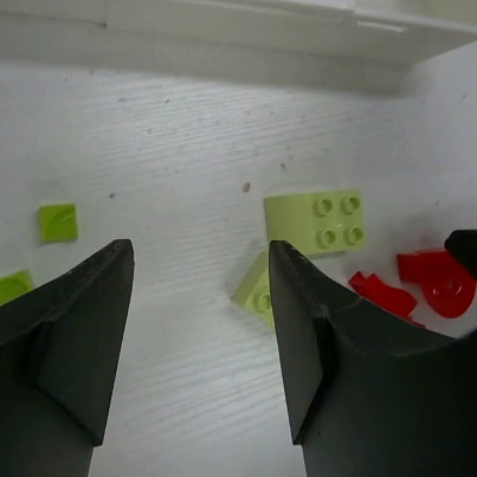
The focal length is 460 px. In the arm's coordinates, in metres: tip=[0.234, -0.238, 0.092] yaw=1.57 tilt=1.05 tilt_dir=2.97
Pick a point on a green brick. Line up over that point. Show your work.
Green brick: at (317, 223)
Where the gripper would land: (165, 254)
Gap right in the image ≈ 0.075 m
Gap up in the image ≈ 0.015 m
Image right, in the arm's axes = (cos(yaw), sin(yaw)) = (cos(1.57), sin(1.57)) = (0.001, 1.000)
Image up, in the arm's axes = (-sin(yaw), cos(yaw)) = (-1.000, 0.001)
Move = gap right * image right + gap up * image up = 0.075 * (0.001, 1.000) + 0.015 * (-1.000, 0.001) = (-0.015, 0.075) m
Goal = tip + move = (0.234, -0.238) + (-0.015, 0.075) = (0.219, -0.163) m
Distance to move = sqrt((-0.015)^2 + 0.075^2) = 0.076 m
Lined up before the move (within 0.02 m)? 0.076 >= 0.02, so no
